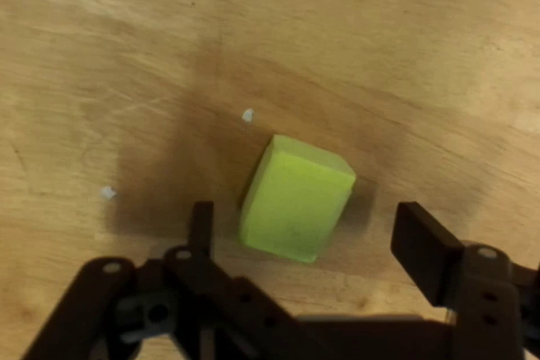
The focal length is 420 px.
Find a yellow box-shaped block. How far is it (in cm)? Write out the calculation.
Location: (296, 203)
Edge pixels: (273, 254), (318, 147)
Apparent size = √((318 - 273)² + (254 - 147)²) = 116 px
True size ≈ 4.2 cm
Distance from the camera = focal length · true size / apparent size = 420 · 4.2 / 116 = 15.2 cm
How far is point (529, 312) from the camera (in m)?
0.12
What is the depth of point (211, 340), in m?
0.10
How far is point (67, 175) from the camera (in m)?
0.15
